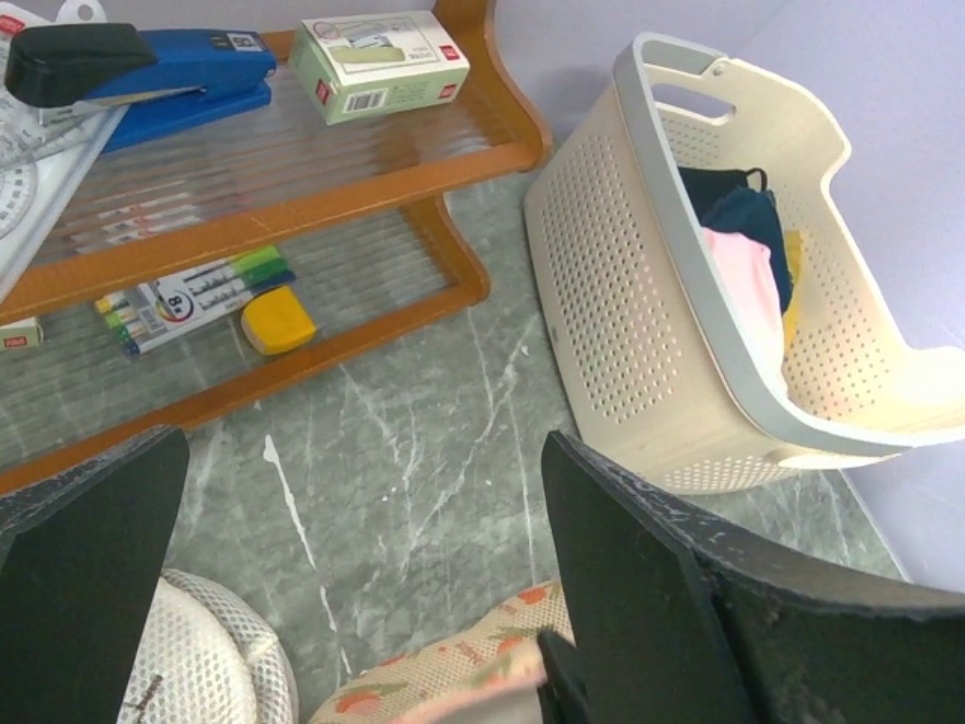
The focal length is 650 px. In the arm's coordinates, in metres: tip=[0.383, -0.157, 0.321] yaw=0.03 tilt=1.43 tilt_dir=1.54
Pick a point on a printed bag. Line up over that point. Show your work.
Printed bag: pixel (459, 664)
Going straight down, the gripper lands at: (211, 608)
Error right in the picture: about 0.160 m
Error up in the picture: about -0.017 m
Picture right, in the arm's axes = (cos(yaw), sin(yaw)) = (cos(0.03), sin(0.03)) = (1.000, 0.030)
Picture up, in the arm's axes = (-sin(yaw), cos(yaw)) = (-0.030, 1.000)
Move = error right * picture right + error up * picture up = 0.160 * (1.000, 0.030) + (-0.017) * (-0.030, 1.000) = (0.161, -0.012) m
New position = tip + move = (0.383, -0.157) + (0.161, -0.012) = (0.544, -0.169) m
Distance to move = sqrt(0.161^2 + (-0.012)^2) = 0.161 m
Lined up already (within 0.02 m)? 0.161 >= 0.02, so no
